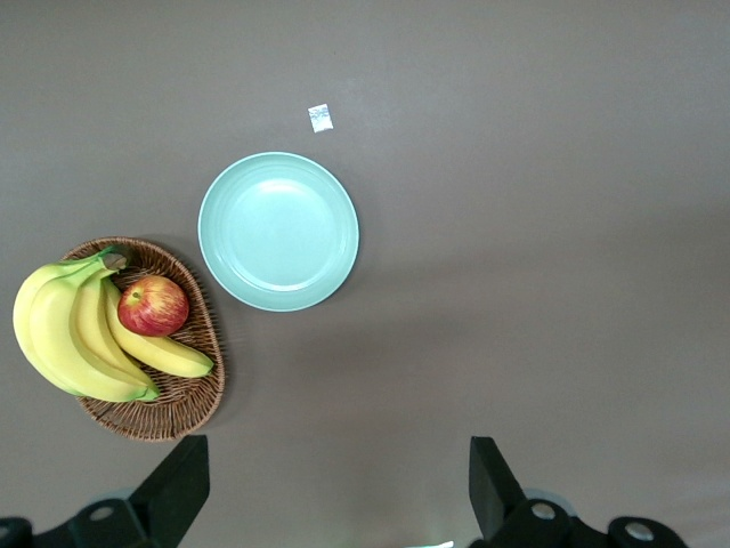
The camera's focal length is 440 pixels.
**Question:** So how far away from us is the surface at (711, 298) in this picture in cm? No need to be exact. Format: JSON
**Answer:** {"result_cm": 60}

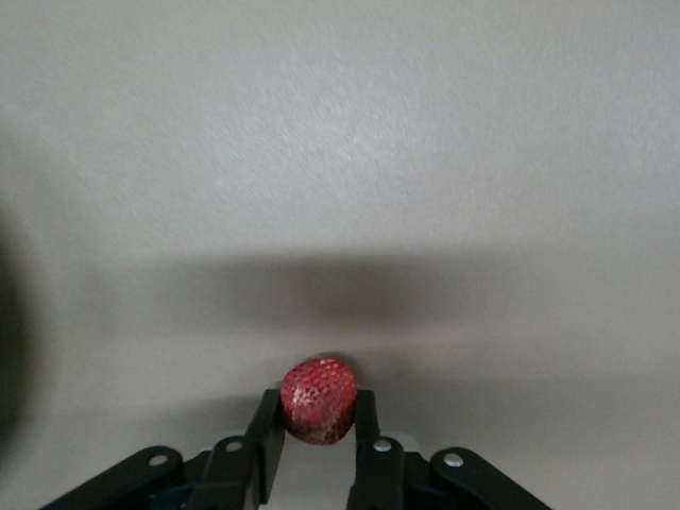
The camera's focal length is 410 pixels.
**Question:** So how far away from us is the surface at (361, 470) in this picture in cm? No need to be exact. Format: JSON
**Answer:** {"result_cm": 10}

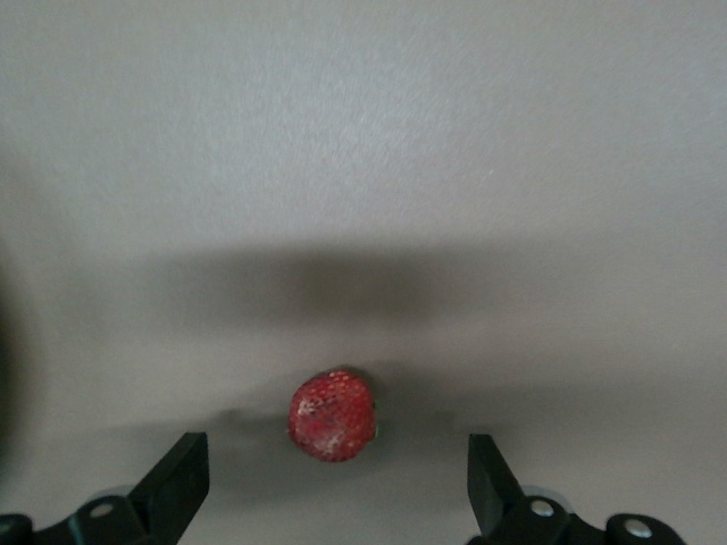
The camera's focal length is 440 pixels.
**Question:** So how far away from us is the surface at (202, 258) in this picture in cm? No need to be exact. Format: JSON
**Answer:** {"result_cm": 16}

